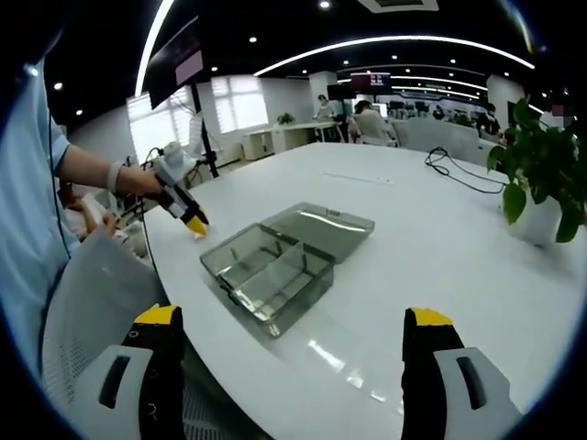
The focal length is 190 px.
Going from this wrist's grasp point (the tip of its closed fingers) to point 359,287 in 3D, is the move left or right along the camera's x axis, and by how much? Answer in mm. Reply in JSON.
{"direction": "right", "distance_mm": 81}

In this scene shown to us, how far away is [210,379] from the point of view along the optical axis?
5.84 inches

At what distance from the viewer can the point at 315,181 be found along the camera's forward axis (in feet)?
1.911

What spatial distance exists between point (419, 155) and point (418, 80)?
589.4 cm

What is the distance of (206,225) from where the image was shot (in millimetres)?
447

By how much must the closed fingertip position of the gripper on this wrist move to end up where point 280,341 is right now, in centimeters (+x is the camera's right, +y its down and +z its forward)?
(-1.9, 6.7, 5.9)

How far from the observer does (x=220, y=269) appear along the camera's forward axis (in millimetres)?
288

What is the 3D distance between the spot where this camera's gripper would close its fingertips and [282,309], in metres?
0.052

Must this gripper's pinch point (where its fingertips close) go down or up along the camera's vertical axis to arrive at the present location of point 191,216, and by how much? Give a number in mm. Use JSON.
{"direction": "up", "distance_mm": 76}

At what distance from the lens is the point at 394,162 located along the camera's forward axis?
685 mm

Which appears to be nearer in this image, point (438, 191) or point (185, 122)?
point (438, 191)

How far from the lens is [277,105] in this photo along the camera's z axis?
493.8 cm

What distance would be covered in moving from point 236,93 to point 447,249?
5531 mm

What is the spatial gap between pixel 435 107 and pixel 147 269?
6.790 m

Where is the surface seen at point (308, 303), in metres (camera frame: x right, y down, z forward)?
(0.017, 0.092, 0.210)

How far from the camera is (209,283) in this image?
10.82 inches

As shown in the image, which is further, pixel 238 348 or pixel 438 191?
pixel 438 191

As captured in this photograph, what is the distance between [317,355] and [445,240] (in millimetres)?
284

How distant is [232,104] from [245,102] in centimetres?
38.7

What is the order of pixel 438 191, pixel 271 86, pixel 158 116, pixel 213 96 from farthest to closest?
pixel 271 86 → pixel 213 96 → pixel 158 116 → pixel 438 191

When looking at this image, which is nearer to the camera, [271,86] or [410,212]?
[410,212]

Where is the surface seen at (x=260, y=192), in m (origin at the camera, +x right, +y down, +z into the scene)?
(-0.101, -0.097, 0.581)

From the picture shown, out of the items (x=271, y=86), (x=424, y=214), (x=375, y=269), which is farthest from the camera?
(x=271, y=86)

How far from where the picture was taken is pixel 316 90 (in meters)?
4.601

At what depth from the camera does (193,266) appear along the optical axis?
317 mm

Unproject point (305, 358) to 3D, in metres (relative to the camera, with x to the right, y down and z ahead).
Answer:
(0.012, 0.137, 0.163)

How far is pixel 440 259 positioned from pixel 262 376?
0.290 metres
